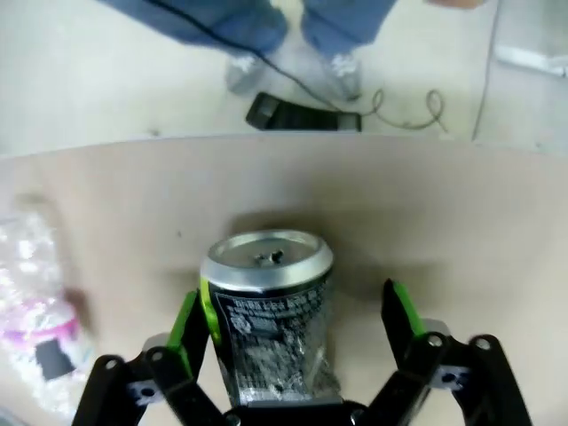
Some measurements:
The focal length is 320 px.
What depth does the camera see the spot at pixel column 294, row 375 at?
Approximately 4.3 inches.
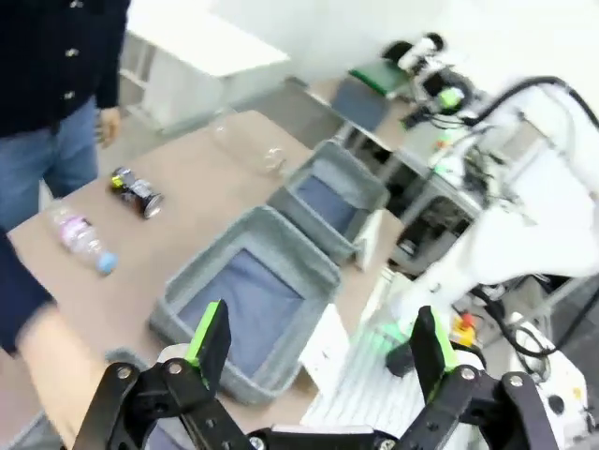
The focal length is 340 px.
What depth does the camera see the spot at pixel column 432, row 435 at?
Approximately 2.6 inches.
